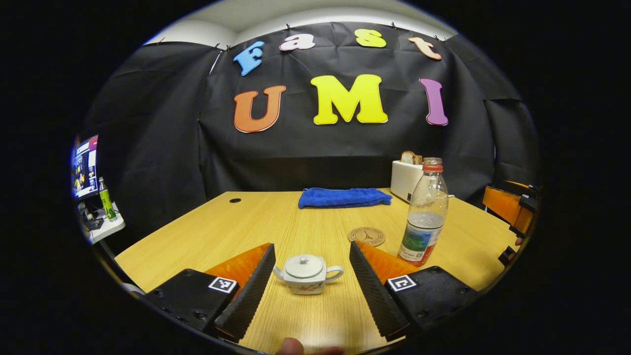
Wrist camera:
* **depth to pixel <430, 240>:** 17.0 cm
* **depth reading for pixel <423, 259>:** 18.2 cm
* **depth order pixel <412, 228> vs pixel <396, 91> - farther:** pixel <396, 91>
